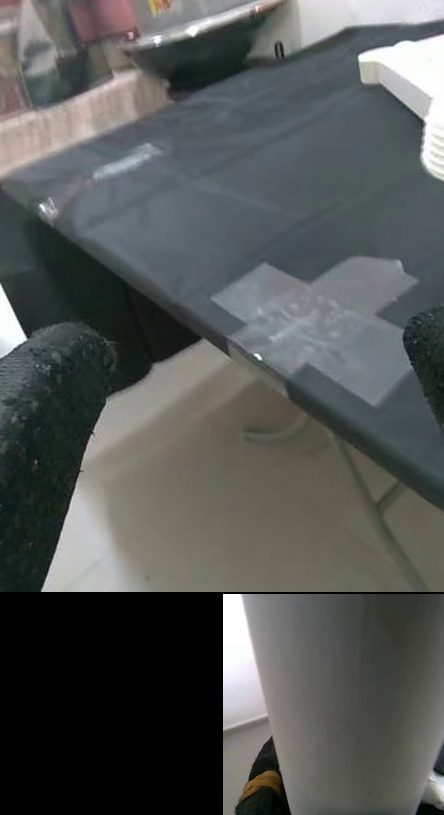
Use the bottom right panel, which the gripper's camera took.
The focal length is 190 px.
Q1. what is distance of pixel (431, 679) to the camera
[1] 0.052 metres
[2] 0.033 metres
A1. 1

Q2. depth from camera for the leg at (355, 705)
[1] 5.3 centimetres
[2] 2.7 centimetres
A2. 1

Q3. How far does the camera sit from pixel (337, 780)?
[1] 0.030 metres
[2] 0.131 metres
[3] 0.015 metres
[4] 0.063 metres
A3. 4

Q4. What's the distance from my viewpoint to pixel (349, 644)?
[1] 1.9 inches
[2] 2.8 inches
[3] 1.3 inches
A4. 1

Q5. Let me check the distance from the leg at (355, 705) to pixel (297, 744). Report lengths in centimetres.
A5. 2.3 centimetres

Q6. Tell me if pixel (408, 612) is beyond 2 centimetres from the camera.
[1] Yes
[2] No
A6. 1

